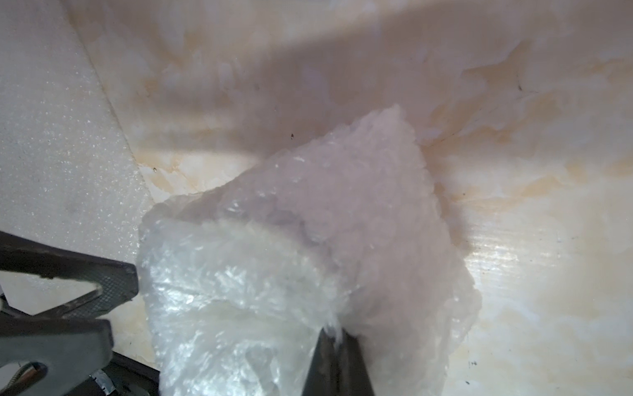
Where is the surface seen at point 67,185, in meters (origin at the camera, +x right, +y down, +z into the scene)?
(-0.261, -0.013, 0.317)

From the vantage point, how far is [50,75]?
275 mm

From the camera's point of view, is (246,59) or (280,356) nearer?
(280,356)

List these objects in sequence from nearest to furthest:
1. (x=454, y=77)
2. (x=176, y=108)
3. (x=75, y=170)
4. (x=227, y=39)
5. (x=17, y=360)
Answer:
(x=17, y=360) → (x=454, y=77) → (x=227, y=39) → (x=176, y=108) → (x=75, y=170)

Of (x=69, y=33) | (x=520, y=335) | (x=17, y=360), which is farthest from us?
(x=69, y=33)

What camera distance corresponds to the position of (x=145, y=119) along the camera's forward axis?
0.24 meters

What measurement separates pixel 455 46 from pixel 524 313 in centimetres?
13.9

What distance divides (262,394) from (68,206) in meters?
0.33

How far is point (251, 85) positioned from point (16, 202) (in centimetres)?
39.2

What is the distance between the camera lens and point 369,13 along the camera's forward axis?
0.461 feet

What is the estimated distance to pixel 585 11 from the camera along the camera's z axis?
4.07 inches

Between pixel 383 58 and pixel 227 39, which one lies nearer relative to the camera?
pixel 383 58

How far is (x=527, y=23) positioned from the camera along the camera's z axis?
113mm

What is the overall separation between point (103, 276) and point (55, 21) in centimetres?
23.6

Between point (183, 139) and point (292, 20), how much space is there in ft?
0.40

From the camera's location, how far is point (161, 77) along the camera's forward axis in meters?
0.22

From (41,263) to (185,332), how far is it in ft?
0.24

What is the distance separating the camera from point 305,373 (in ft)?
0.35

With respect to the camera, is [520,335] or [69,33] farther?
[69,33]

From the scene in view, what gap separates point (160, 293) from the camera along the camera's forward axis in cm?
12.9

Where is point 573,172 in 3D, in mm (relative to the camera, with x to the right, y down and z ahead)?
(121, -11, 121)

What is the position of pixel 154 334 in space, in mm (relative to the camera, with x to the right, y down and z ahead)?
(-74, 58, 137)

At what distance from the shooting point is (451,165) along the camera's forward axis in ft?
0.47
